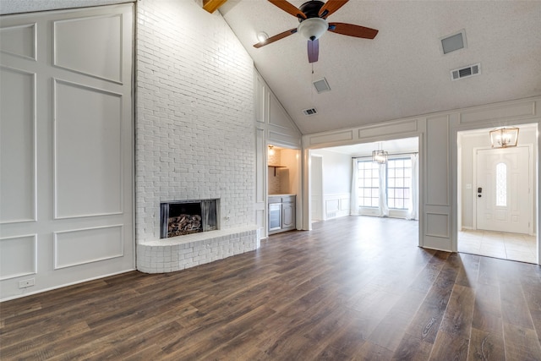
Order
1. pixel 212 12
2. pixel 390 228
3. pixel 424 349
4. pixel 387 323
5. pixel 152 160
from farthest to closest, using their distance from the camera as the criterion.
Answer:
pixel 390 228 → pixel 212 12 → pixel 152 160 → pixel 387 323 → pixel 424 349

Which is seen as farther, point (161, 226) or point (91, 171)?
point (161, 226)

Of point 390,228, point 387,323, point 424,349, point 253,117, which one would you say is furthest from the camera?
point 390,228

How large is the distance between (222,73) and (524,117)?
5.21 metres

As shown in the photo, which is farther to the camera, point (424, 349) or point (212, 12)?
point (212, 12)

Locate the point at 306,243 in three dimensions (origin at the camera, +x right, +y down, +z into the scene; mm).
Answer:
(774, 1348, 5285)

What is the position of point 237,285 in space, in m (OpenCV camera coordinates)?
(-0.42, 1.33, 3.11)

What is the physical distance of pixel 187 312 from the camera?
2.45 metres

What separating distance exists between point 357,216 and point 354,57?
22.0ft

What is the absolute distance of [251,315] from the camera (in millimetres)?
2383

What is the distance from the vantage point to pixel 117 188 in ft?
11.4

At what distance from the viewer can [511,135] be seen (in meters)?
4.56

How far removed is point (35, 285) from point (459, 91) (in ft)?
22.0

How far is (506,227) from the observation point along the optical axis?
6.14 meters

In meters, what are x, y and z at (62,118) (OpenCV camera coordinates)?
(-2.59, -0.77, 3.05)

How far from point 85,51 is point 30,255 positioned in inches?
103

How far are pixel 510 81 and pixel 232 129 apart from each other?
15.2 ft

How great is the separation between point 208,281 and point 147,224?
1.33m

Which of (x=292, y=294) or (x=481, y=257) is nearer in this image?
(x=292, y=294)

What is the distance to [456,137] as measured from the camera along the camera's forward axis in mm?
4523

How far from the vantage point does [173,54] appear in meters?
4.04

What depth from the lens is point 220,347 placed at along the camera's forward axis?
193cm

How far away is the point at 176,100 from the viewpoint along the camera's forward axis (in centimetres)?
405
